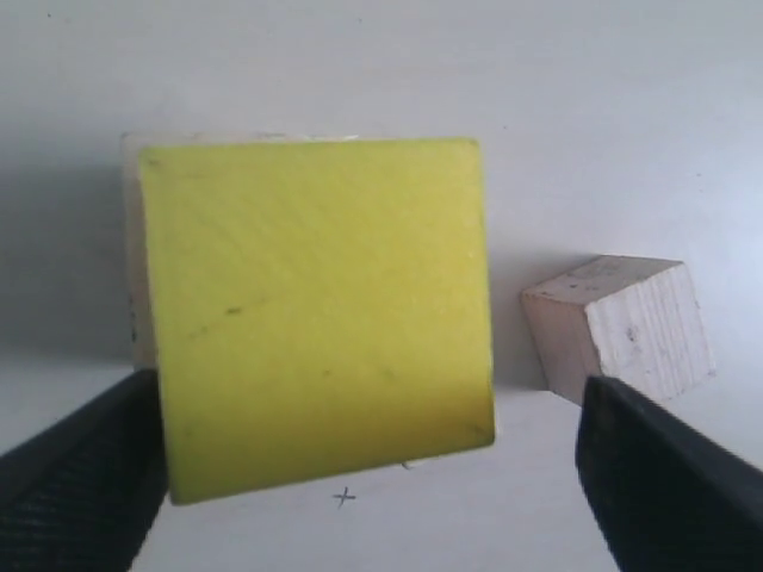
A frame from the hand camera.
- the yellow cube at [318, 268] - width (centimetres): 5.7
- measured depth of the smallest cube at [621, 318] (centimetres): 22.3
- measured depth of the yellow cube at [318, 268] (centimetres): 9.9
